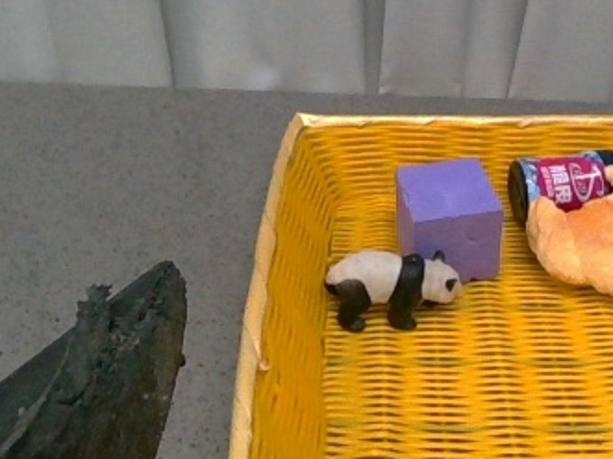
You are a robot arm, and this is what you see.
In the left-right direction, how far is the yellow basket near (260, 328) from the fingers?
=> Should be 8.7cm to the left.
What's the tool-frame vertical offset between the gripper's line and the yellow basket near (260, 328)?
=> 19.0cm down in the tool frame.
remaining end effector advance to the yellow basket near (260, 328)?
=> About 19.5cm.
